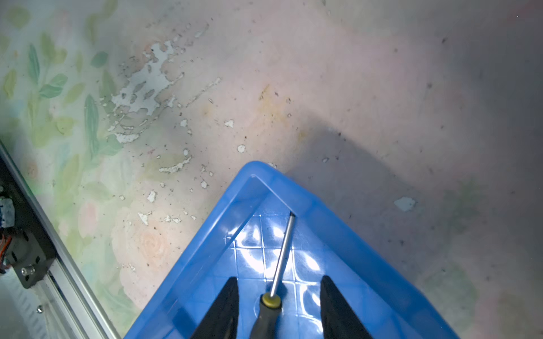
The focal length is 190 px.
### depth check: point [49, 38] beyond the steel shaft at [283, 252]? (Y/N)
Y

### depth check: point [137, 139] beyond point [432, 276]? (Y/N)
Y

### depth check: point [277, 261] beyond point [119, 84]? (Y/N)
N

### depth check: point [385, 56] beyond point [261, 37]? (Y/N)
N

### i need the depth for the handle at [265, 319]
In inches, please.
5.6 inches

### Estimate the true distance between the steel shaft at [283, 252] and the handle at [265, 319]. In inches, please.
1.9 inches

